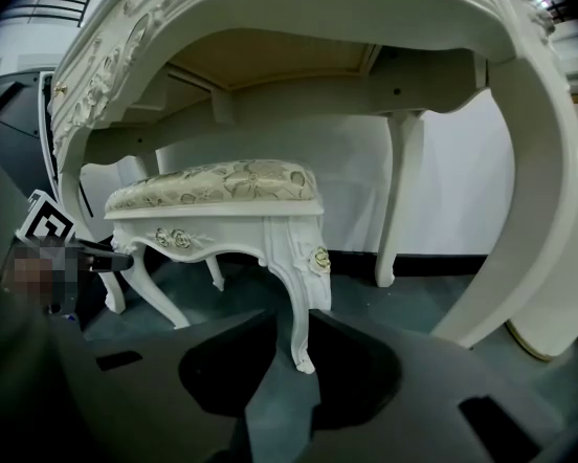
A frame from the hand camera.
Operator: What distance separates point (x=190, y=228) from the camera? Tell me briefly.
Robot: 16cm from the camera.
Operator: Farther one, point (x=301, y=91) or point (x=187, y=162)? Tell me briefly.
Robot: Point (x=187, y=162), by depth.
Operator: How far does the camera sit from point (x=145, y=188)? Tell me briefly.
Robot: Approximately 15cm.
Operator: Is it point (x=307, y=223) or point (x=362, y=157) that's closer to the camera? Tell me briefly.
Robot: Should be point (x=307, y=223).
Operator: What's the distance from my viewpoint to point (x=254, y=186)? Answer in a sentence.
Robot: It's roughly 13cm from the lens.
